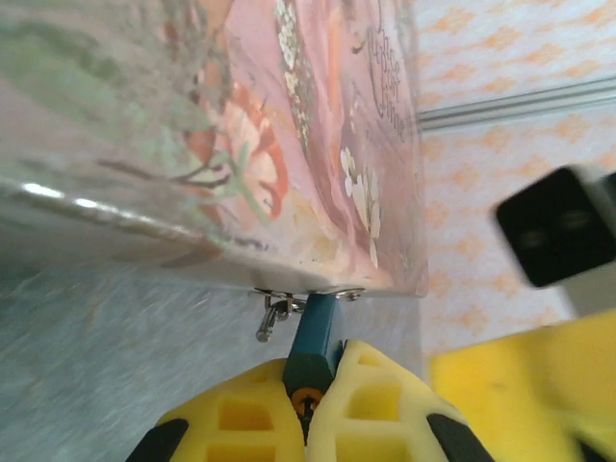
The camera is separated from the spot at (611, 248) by 0.14 m.
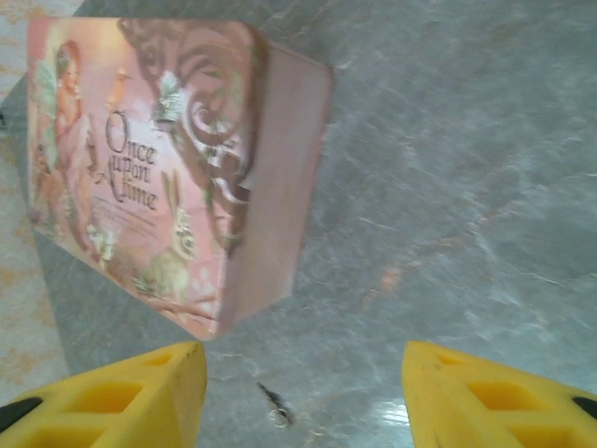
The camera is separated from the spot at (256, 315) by 0.31 m.
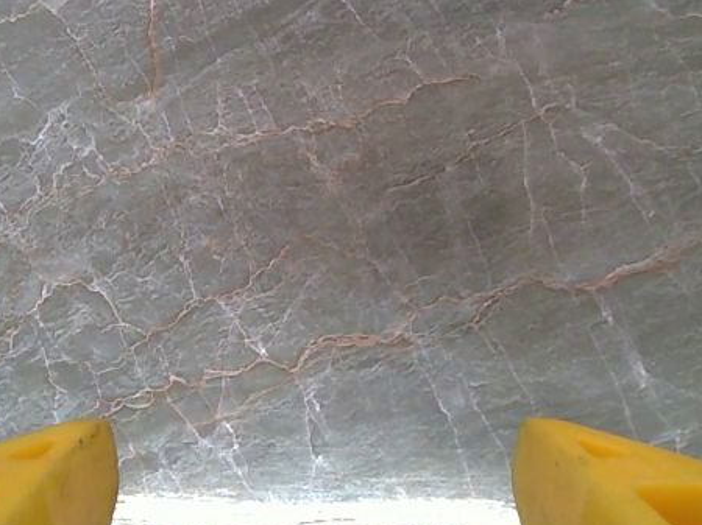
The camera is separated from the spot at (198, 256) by 0.16 m.
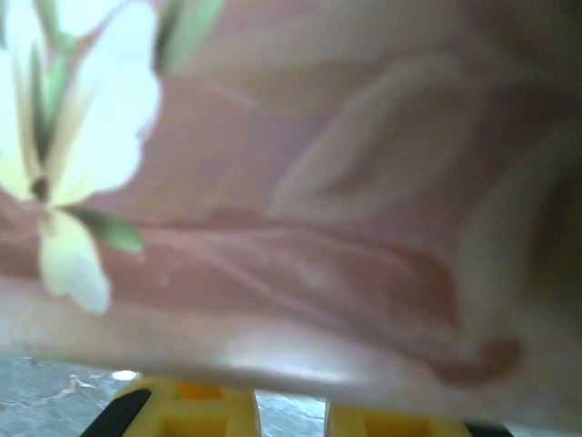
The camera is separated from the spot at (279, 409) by 0.13 m.
